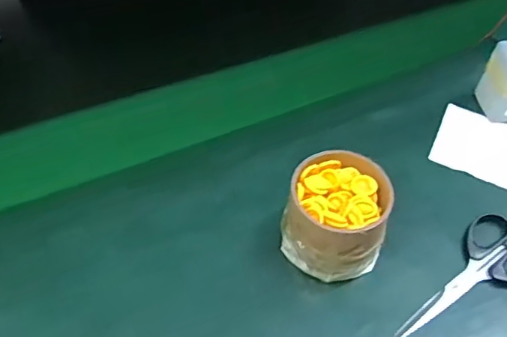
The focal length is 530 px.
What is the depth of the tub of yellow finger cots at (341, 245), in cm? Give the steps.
Edge pixels: (336, 150), (336, 282)
Physical size ≈ 11.1 cm
Apparent size = 282 - 150 = 132 px
Distance from the camera = focal length * physical size / apparent size = 530 * 11.1 / 132 = 44.6 cm
